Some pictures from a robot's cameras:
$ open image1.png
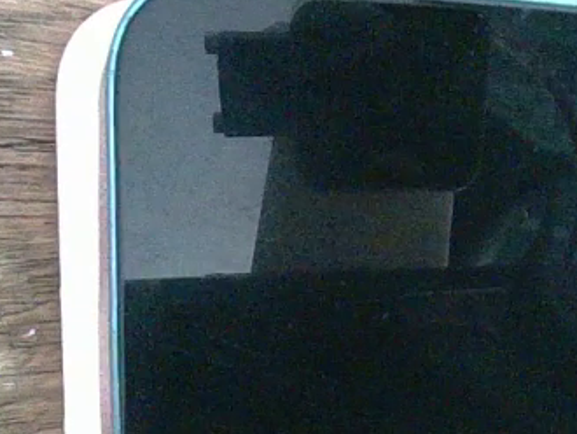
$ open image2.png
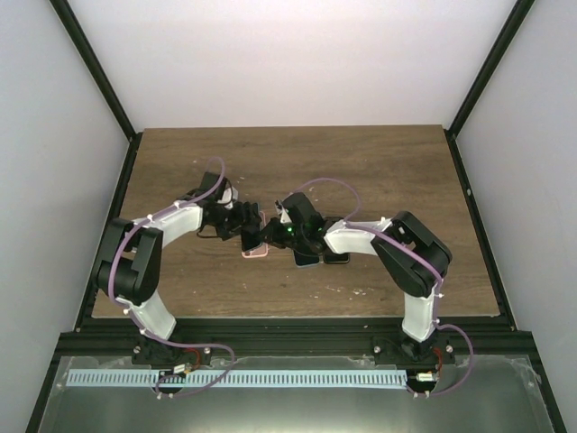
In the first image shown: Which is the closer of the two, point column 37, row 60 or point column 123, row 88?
Between point column 37, row 60 and point column 123, row 88, the lens is nearest to point column 123, row 88.
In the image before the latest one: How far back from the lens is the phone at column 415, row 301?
From where the picture was taken, the phone at column 415, row 301 is about 85 mm away.
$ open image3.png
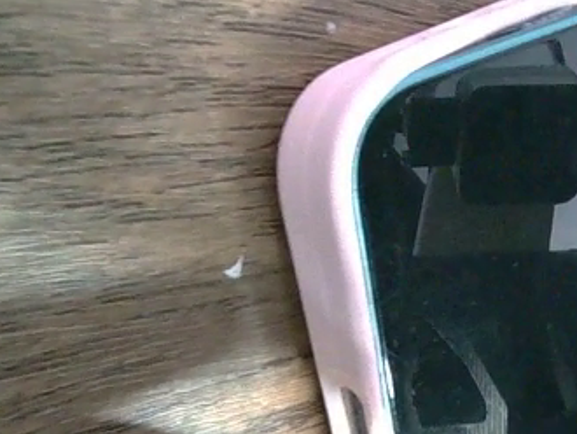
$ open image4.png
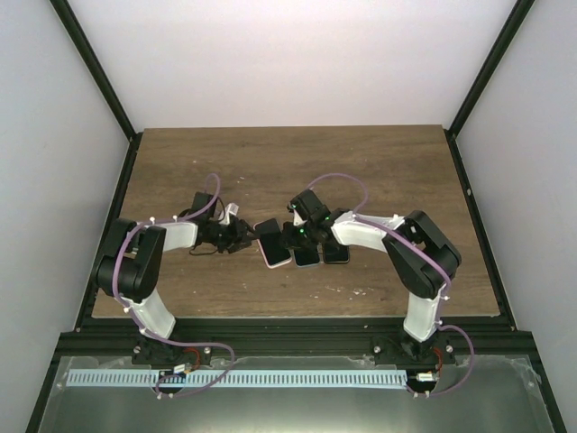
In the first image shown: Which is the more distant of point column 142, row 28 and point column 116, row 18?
For point column 142, row 28 versus point column 116, row 18, the deeper object is point column 116, row 18.
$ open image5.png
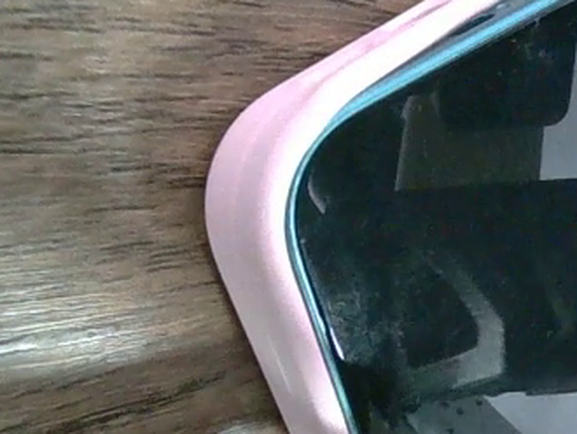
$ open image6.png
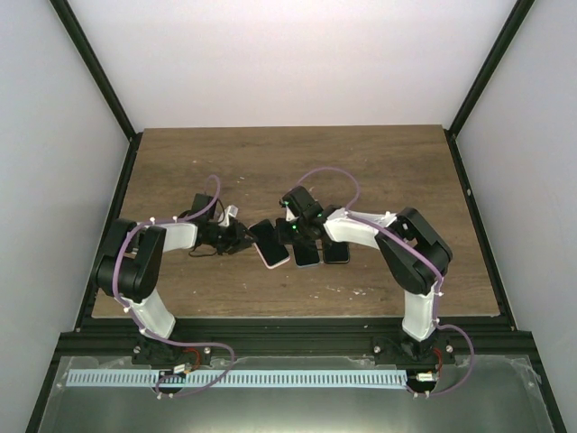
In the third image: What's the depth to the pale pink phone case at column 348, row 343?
The distance from the camera to the pale pink phone case at column 348, row 343 is 95 mm.
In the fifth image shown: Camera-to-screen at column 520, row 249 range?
The depth of the screen at column 520, row 249 is 100 mm.
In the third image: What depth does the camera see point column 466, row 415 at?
The image puts point column 466, row 415 at a depth of 107 mm.
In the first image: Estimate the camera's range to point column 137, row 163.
From the lens, point column 137, row 163 is about 81 mm away.
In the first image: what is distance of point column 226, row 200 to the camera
In camera coordinates, point column 226, row 200 has a depth of 83 mm.
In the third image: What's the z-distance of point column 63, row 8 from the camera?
The distance from the camera to point column 63, row 8 is 72 mm.
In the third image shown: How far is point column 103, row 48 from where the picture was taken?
The distance between the lens and point column 103, row 48 is 76 mm.
